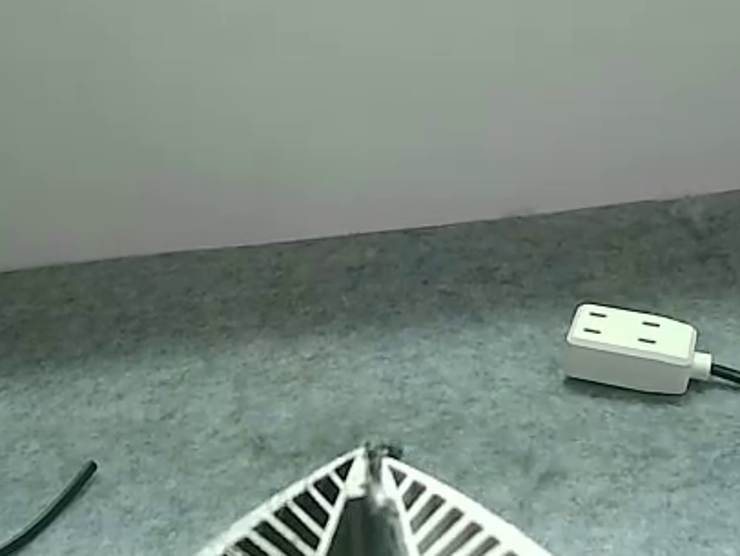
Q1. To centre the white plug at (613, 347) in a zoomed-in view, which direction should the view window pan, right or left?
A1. Right

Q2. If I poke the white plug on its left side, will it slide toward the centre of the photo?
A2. No

